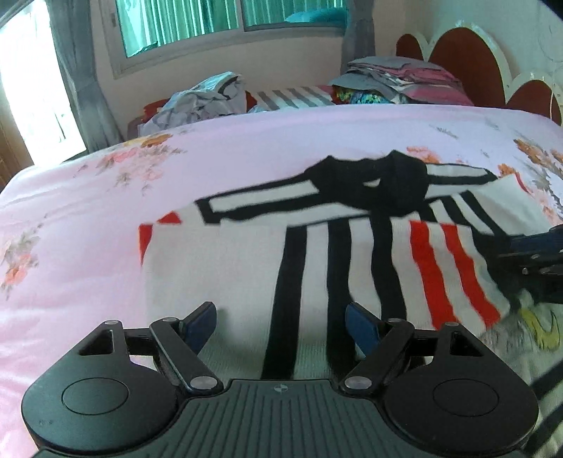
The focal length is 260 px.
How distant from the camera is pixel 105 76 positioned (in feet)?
3.756

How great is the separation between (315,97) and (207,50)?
761 mm

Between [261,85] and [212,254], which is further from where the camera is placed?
[261,85]

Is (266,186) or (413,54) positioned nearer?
(266,186)

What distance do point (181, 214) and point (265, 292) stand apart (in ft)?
0.425

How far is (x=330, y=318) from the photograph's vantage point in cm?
16.2

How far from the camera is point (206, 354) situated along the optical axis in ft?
0.502

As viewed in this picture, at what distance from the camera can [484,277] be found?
0.560ft

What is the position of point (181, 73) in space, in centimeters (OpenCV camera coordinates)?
(-63.7, -107.8, 131.6)

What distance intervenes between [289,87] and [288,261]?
1741mm

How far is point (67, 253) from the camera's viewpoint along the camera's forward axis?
22.6cm

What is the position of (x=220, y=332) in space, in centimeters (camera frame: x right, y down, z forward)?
(-4.0, 5.7, 16.2)

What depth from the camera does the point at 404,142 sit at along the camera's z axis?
0.353m

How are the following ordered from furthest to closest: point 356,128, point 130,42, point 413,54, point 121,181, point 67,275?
point 413,54 > point 130,42 > point 356,128 > point 121,181 > point 67,275

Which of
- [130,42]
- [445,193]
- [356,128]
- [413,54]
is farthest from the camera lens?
[413,54]

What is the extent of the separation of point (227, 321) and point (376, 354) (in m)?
0.115

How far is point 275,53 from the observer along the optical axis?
139.1 centimetres

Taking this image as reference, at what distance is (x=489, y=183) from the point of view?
260 mm

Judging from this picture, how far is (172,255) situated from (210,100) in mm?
1158

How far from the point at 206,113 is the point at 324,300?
1.174 m

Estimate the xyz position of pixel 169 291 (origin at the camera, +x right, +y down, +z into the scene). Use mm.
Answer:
(-87, 36, 187)

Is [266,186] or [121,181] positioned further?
[121,181]

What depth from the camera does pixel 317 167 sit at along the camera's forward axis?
0.291 m
